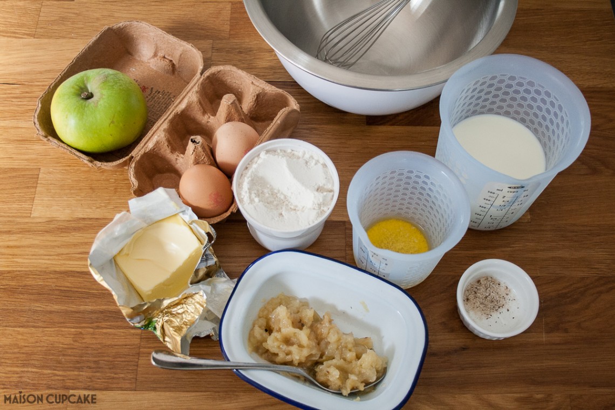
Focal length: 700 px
the butter foil wrapper near column 166, row 309 est. width	127 mm
length of the metal spoon near column 210, row 365	168 mm
farther from lens, the metal spoon near column 210, row 365 or the plastic measuring jug near column 519, row 104	The plastic measuring jug
width of the block of butter near column 161, row 258	62 mm
required jaw opening for the green apple near column 99, row 110	87 mm
breadth of the plastic measuring jug near column 519, row 104	123 mm
